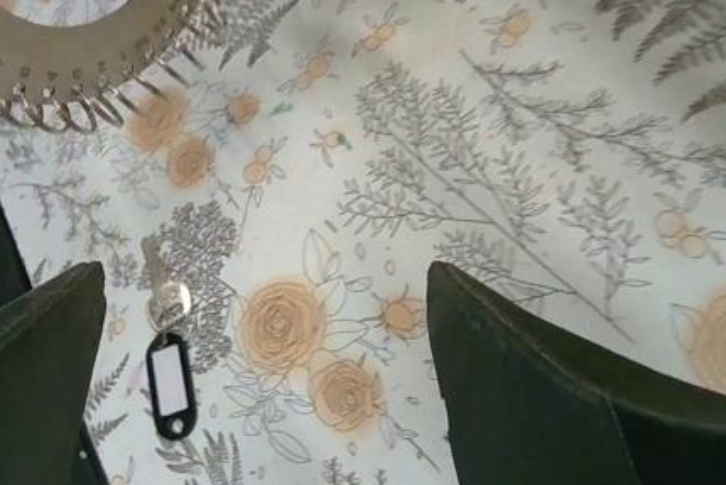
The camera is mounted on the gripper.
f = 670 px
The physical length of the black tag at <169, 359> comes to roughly 0.048 m.
